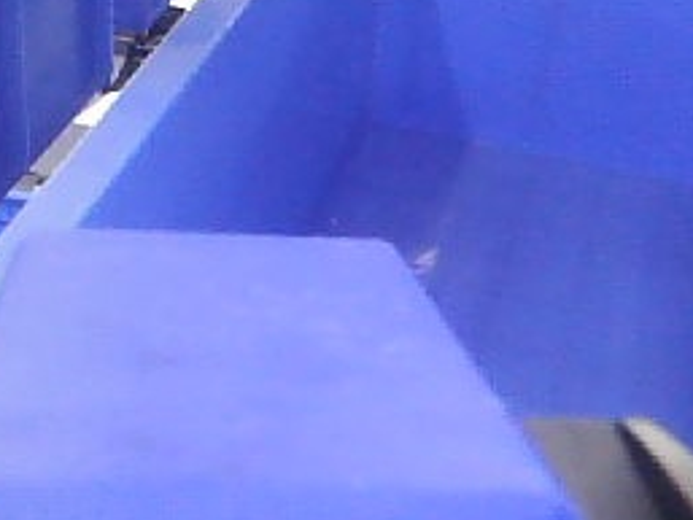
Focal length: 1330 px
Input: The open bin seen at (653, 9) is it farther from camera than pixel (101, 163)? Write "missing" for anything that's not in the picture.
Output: yes
